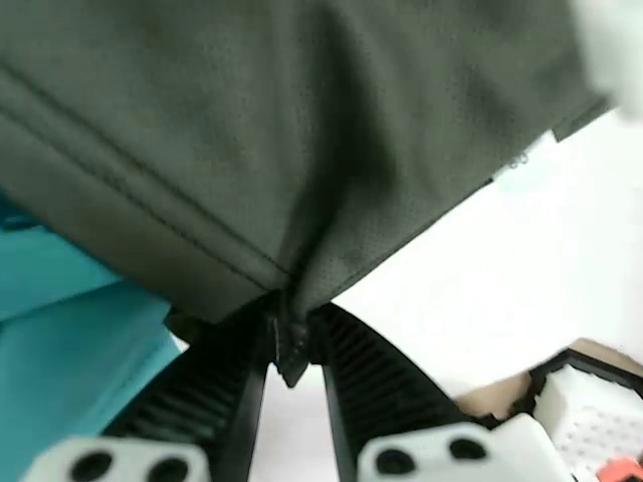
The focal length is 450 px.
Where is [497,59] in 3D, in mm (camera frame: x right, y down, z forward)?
(44, -45, 113)

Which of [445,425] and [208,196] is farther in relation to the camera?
[208,196]

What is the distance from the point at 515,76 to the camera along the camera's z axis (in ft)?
0.377

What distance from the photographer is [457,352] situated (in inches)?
7.18

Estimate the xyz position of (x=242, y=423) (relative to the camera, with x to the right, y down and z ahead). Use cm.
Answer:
(-1.6, 3.6, 9.1)

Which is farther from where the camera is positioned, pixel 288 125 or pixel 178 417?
pixel 288 125

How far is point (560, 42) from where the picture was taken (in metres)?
0.114

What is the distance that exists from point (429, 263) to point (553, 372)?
8.9 centimetres

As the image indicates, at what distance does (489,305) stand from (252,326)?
9.9 centimetres

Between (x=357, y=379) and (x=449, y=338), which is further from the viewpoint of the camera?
(x=449, y=338)

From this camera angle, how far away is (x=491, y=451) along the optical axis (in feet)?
0.242

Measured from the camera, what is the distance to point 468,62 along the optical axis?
113mm

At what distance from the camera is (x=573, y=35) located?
11.4 cm

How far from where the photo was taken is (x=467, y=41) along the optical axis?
0.111 metres

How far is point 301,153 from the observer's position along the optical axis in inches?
4.83

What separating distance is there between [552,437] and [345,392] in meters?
0.155

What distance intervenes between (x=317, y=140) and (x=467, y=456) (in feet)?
0.269

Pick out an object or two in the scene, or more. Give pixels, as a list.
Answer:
- teal shirt [60,340]
